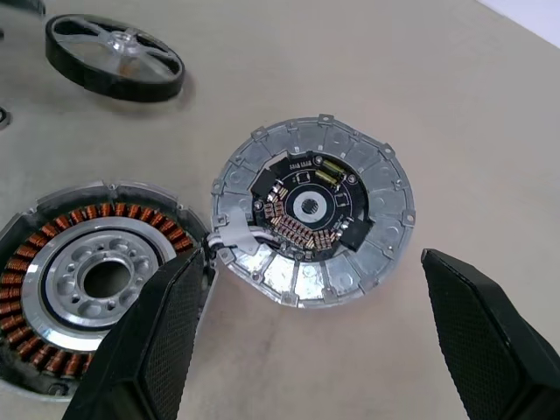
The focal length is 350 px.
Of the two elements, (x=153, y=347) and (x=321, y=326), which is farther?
(x=321, y=326)

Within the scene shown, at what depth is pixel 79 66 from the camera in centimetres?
21.1

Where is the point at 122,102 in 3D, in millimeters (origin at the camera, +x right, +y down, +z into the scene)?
(-105, -75, 237)

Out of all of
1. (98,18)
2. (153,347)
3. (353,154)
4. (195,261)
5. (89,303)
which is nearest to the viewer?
(153,347)

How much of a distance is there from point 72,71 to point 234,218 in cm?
15.4

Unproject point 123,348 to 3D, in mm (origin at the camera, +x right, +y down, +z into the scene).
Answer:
(-27, 25, 63)

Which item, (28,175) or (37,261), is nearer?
(37,261)

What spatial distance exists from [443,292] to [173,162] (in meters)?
0.172

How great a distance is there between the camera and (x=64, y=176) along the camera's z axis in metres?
0.193

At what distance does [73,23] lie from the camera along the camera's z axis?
0.230 meters

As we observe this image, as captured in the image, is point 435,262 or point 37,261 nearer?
point 435,262

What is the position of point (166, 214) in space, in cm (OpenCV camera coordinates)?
(-5.3, 0.2, 17.1)

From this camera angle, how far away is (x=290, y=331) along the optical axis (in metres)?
0.167

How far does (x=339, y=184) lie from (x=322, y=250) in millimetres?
33

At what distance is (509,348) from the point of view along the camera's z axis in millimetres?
64

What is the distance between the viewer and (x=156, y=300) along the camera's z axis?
0.241 feet

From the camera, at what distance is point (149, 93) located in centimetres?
23.4

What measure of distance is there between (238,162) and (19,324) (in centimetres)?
11.0

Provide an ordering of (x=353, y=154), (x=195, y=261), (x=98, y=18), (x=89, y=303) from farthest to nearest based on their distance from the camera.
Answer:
(x=98, y=18) → (x=353, y=154) → (x=89, y=303) → (x=195, y=261)

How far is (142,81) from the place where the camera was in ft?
0.751

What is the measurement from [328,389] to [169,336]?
10.8 centimetres

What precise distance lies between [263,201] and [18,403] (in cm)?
12.4

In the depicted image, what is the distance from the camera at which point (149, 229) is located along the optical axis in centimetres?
15.6
